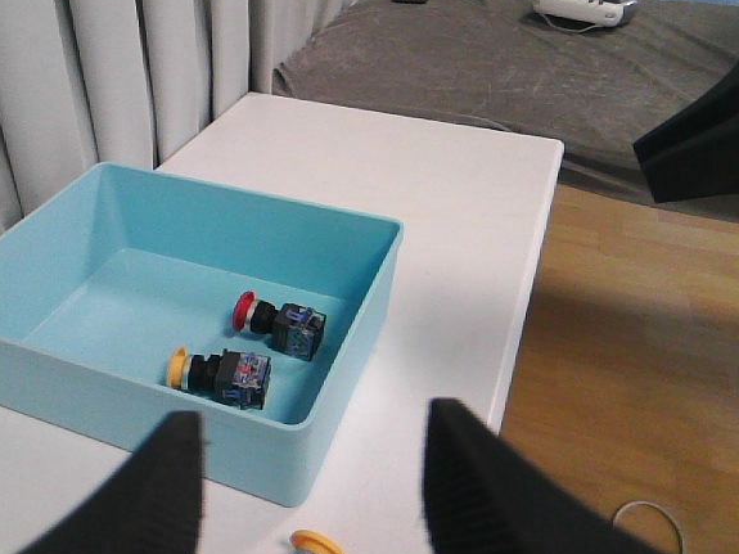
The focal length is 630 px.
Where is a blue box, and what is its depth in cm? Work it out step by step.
Location: (61, 323)
Edges: (104, 440), (195, 181)
Size in the image = sqrt((195 - 104)^2 + (440 - 181)^2) = 275 px
Real size ≈ 23.1 cm
Depth = focal length * real size / size in the image = 630 * 23.1 / 275 = 52.9 cm
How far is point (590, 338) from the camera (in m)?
1.448
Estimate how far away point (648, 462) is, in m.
1.209
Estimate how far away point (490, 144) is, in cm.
82.0
